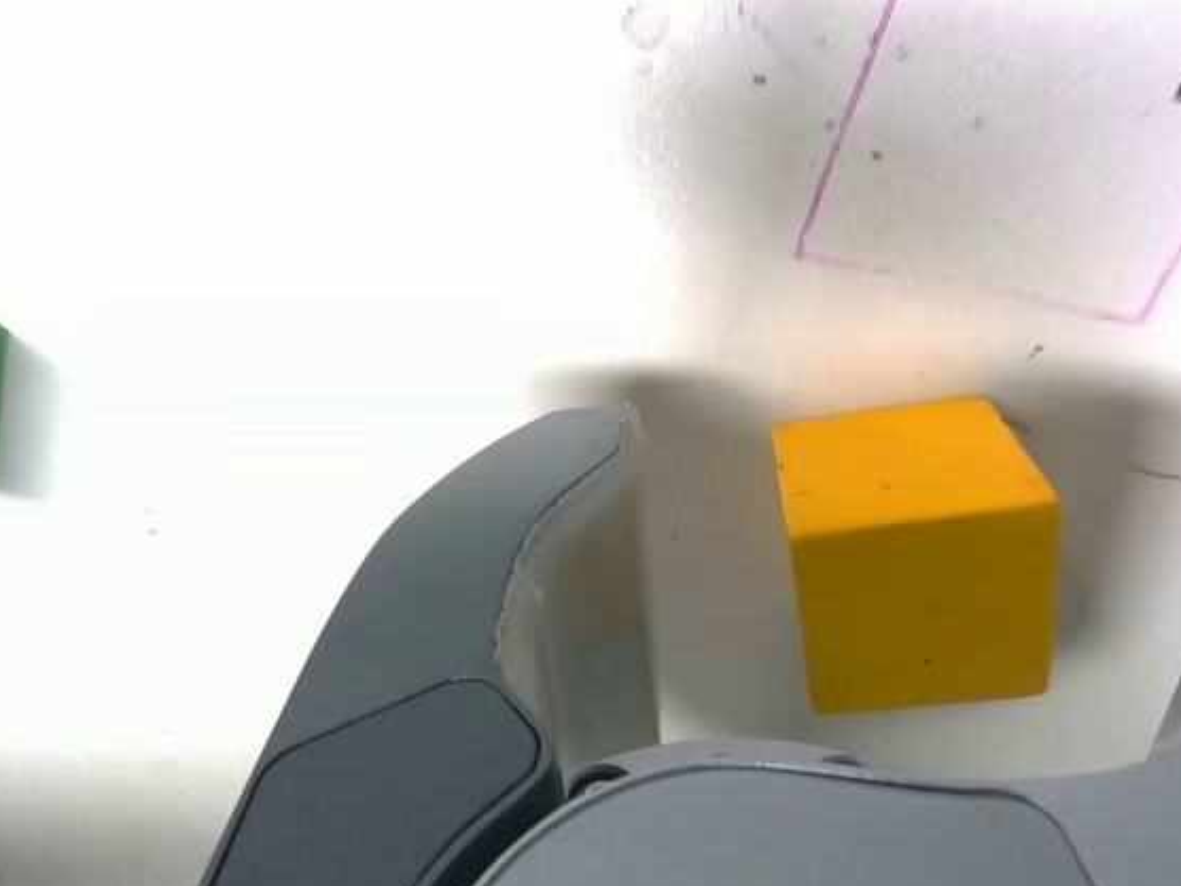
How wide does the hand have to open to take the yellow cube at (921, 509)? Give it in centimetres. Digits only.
4.0

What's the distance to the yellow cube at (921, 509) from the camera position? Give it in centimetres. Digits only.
12.7

